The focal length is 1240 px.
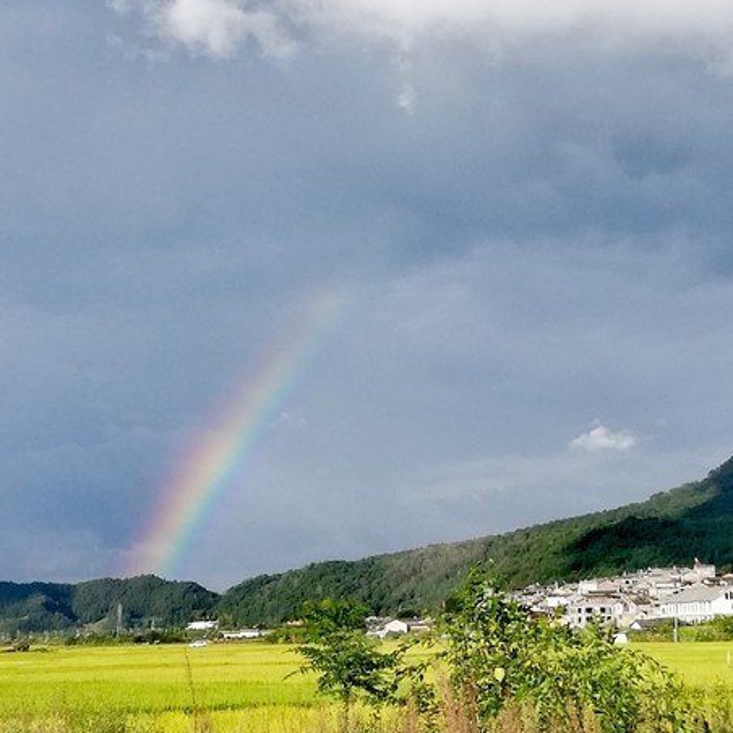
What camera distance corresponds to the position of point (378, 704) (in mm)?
11951

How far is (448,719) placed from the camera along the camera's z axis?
8424 mm

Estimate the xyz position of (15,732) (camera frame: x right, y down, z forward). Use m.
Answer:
(-3.24, 3.42, 12.39)

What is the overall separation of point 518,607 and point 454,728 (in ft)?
10.8

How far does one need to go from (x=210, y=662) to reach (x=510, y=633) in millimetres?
52873

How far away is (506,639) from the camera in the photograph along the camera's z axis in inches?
423

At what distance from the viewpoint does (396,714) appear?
11.3 m

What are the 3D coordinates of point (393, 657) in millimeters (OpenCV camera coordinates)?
(319, 2986, 13039)

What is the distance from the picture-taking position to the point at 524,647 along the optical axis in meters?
10.5

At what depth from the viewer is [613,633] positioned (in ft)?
36.7

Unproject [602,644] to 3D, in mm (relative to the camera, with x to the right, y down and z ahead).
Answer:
(2028, 2367, 10583)

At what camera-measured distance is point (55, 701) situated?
2597cm

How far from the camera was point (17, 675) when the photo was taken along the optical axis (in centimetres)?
5462

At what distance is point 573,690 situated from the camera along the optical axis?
9787 millimetres
